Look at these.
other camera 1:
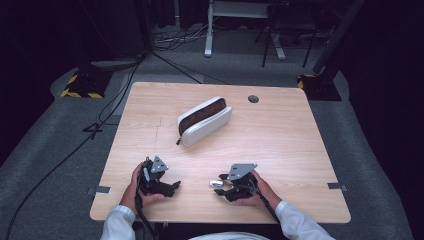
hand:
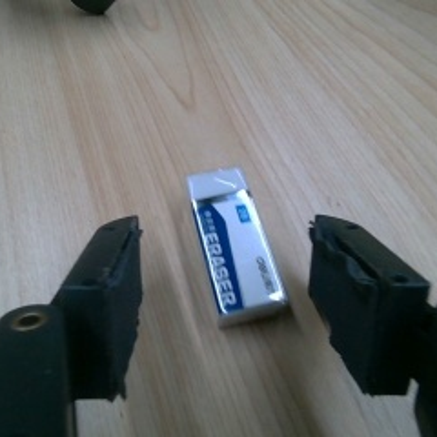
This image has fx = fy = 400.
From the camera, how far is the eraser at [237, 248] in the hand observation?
0.105 m.

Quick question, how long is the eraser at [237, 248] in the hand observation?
0.044 m.

